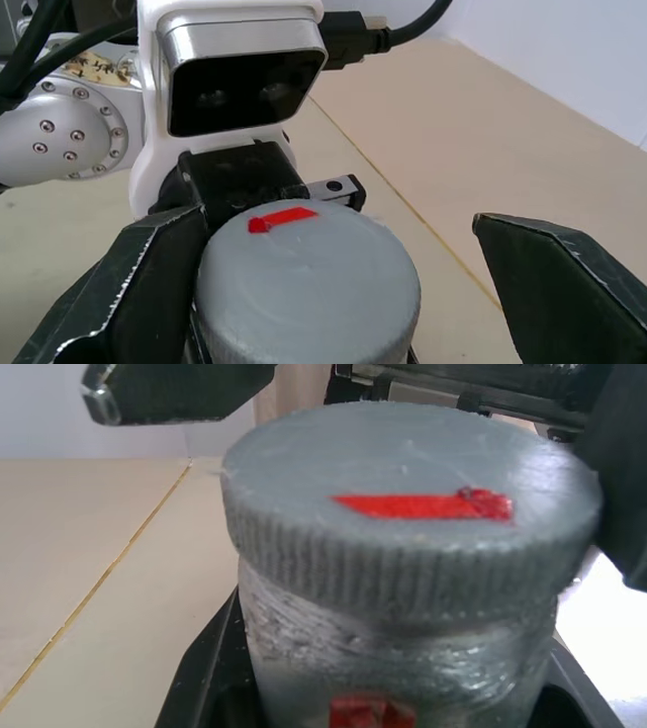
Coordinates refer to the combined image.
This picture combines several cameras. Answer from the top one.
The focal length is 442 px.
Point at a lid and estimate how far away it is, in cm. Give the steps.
Location: (305, 289)
Opposite edges: (198, 288), (418, 306)
Size in pixels = √((418 − 198)² + (306 − 288)²) = 221 px
True size ≈ 4.3 cm
Distance = focal length × true size ÷ size in pixels = 442 × 4.3 ÷ 221 = 8.6 cm
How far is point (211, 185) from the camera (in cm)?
13.3
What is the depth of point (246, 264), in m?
0.089
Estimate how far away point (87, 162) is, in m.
0.204
